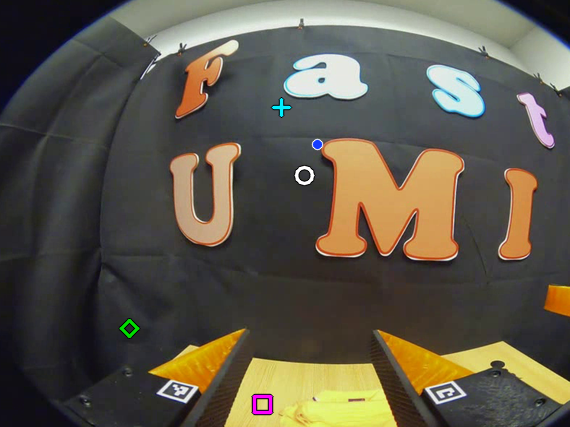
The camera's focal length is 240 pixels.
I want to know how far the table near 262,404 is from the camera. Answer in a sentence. In camera coordinates, the table near 262,404 has a depth of 0.353 m.
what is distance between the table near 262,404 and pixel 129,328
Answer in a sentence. Going straight from the table near 262,404 to pixel 129,328 covers 0.580 m.
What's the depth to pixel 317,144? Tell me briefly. The camera sees pixel 317,144 at a depth of 0.553 m.
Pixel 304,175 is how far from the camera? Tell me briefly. The picture puts pixel 304,175 at a depth of 0.559 m.
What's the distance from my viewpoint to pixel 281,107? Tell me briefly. Measured from the camera, pixel 281,107 is 0.589 m away.
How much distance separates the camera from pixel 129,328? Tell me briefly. The z-distance from the camera to pixel 129,328 is 0.607 m.
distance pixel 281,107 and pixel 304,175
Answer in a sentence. The direct distance between pixel 281,107 and pixel 304,175 works out to 0.244 m.
